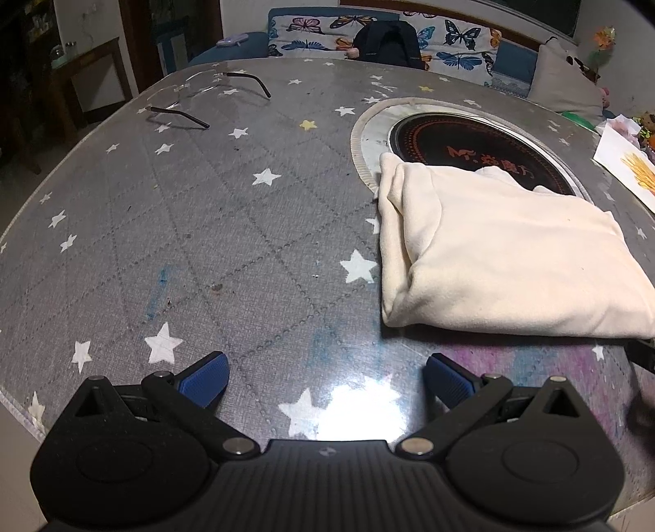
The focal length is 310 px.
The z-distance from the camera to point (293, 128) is 29.7 centimeters.
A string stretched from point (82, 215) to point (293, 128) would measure 24.1 centimeters.
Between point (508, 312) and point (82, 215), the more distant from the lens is point (82, 215).
